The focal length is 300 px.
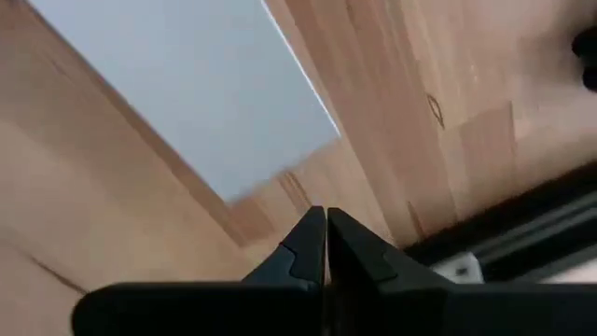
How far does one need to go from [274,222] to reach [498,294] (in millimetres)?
151

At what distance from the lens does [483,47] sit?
145mm

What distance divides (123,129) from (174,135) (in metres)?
0.023

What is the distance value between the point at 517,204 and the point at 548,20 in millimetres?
115

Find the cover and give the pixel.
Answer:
[187, 93]

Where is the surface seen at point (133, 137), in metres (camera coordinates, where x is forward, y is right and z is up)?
(0.142, -0.078, 0.015)

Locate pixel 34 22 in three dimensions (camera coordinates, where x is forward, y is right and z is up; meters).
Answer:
(0.114, -0.100, 0.056)

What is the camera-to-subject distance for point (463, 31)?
0.140 m

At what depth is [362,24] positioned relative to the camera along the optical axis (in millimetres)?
132

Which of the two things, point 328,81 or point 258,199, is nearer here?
point 328,81

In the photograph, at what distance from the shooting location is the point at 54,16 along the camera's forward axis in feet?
0.374

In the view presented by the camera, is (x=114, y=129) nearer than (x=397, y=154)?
Yes

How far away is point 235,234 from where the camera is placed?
0.179 m

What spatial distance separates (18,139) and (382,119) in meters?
0.172

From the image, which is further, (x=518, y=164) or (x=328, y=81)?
(x=518, y=164)

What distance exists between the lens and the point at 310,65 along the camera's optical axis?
0.138 m

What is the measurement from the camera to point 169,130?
143 millimetres

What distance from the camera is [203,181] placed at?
0.159 meters
